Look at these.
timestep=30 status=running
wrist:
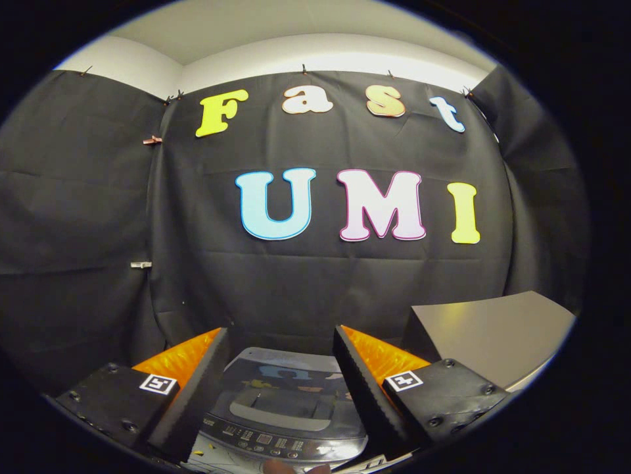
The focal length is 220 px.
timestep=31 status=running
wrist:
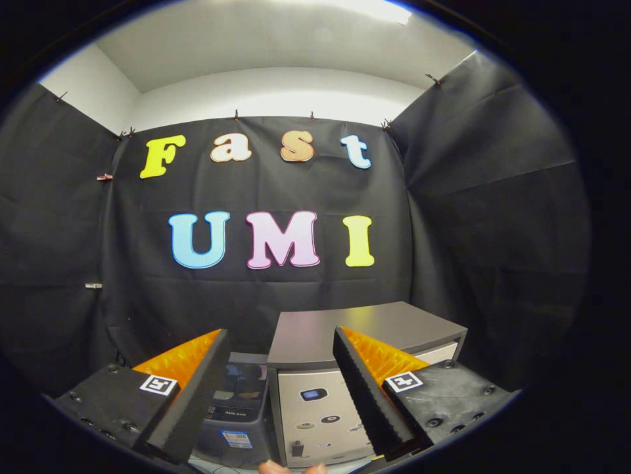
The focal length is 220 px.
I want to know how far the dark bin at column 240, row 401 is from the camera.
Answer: Approximately 0.366m.
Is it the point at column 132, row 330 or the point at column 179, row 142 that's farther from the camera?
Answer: The point at column 179, row 142 is farther.
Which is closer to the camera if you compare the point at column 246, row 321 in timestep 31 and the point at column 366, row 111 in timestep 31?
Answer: The point at column 246, row 321 in timestep 31, by the look of it.
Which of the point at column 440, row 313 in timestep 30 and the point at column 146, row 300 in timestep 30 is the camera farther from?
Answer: The point at column 146, row 300 in timestep 30 is farther.
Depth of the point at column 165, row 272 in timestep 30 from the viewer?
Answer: It's about 0.825m away.
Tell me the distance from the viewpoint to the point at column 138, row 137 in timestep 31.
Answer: Approximately 0.917m.
